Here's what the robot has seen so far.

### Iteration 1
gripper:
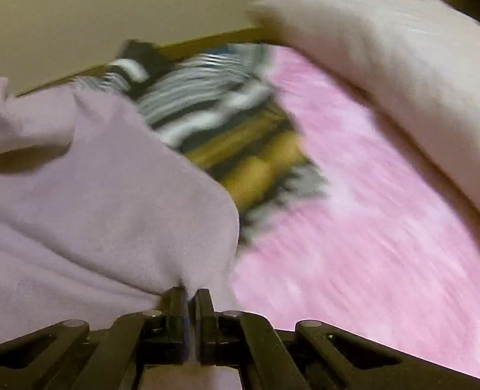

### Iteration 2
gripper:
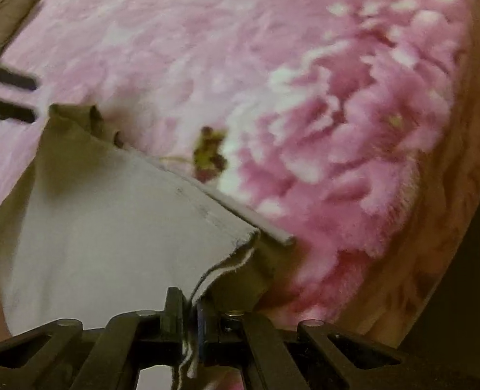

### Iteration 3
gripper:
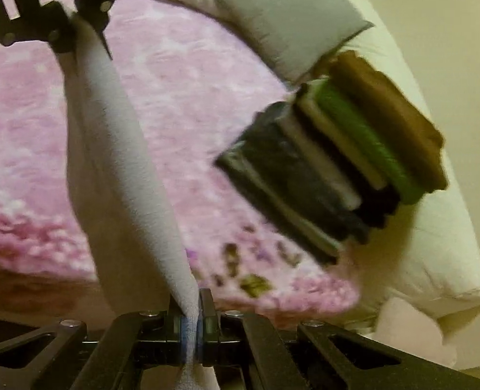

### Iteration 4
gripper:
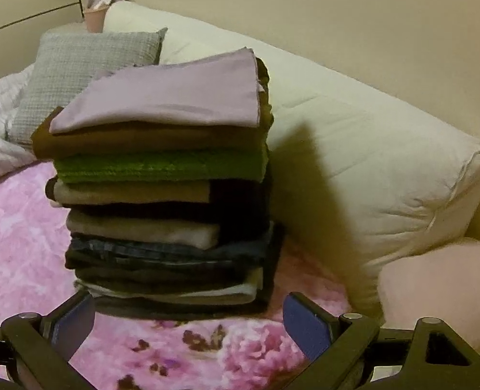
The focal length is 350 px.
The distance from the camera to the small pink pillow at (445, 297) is 47 cm.
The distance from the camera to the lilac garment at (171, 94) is 43 cm.
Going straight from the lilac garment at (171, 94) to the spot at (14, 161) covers 71 cm.
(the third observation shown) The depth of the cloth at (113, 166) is 14 cm.
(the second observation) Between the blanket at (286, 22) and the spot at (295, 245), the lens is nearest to the spot at (295, 245).
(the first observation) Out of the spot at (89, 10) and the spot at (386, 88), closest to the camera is the spot at (386, 88).
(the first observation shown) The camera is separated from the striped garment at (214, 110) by 37 cm.
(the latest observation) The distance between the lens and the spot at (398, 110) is 55 cm.
